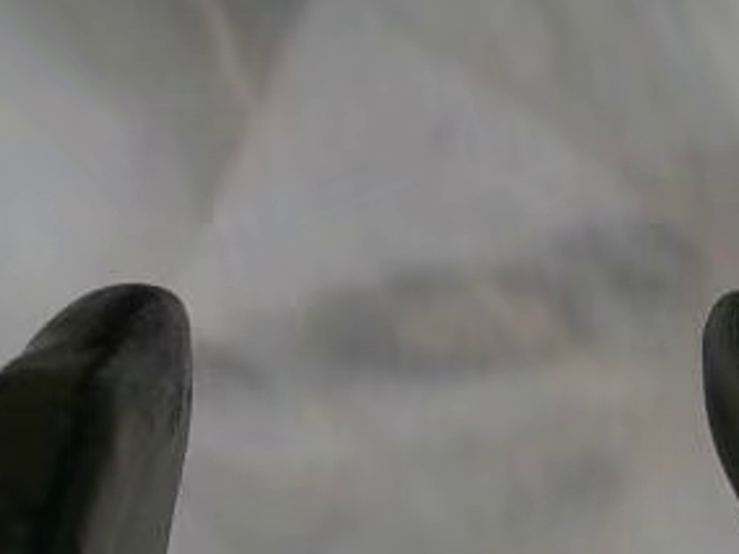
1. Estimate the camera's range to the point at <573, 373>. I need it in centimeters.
roughly 69 centimetres
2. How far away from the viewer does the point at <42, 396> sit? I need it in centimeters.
roughly 7 centimetres
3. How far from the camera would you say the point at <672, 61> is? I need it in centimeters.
roughly 76 centimetres
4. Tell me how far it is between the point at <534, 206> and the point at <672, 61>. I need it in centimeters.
roughly 15 centimetres
